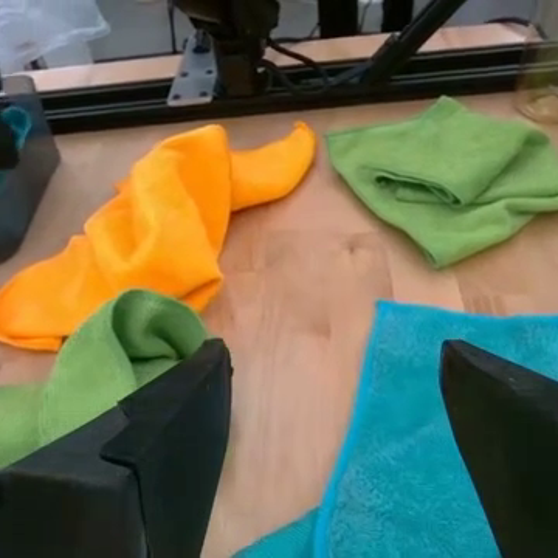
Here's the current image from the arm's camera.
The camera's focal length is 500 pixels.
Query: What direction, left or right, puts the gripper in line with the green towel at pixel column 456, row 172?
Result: right
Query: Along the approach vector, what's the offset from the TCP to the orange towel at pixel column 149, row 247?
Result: 22.3 cm
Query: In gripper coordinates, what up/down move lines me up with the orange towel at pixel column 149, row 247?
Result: 3.5 cm down
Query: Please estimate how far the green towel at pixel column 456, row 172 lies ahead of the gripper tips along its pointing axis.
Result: 31.3 cm
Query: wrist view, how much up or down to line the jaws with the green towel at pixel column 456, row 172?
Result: 0.2 cm up
